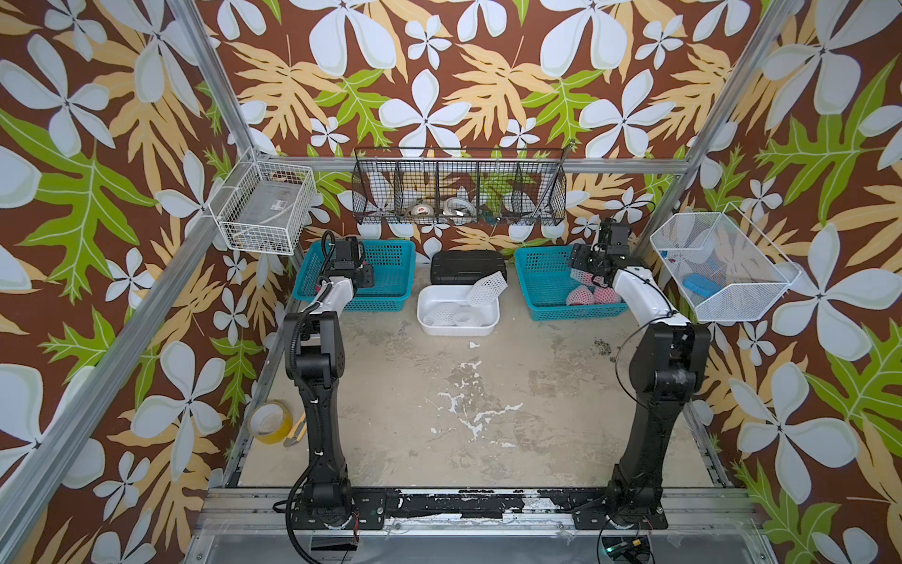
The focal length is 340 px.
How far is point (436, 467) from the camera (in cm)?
81.9
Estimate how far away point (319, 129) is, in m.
0.895
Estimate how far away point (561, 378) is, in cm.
96.5
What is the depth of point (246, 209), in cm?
86.3
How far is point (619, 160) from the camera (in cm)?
94.9
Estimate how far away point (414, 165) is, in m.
0.936
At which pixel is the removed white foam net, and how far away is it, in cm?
(444, 315), 101.0 cm
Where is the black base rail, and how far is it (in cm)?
(409, 506), 76.6 cm
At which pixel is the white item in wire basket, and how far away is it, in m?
(455, 206), 1.010 m
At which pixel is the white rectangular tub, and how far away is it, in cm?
(448, 314), 101.4 cm
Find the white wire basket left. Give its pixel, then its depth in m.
(259, 206), 0.871 m
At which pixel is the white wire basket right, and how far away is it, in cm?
(726, 268), 83.6 cm
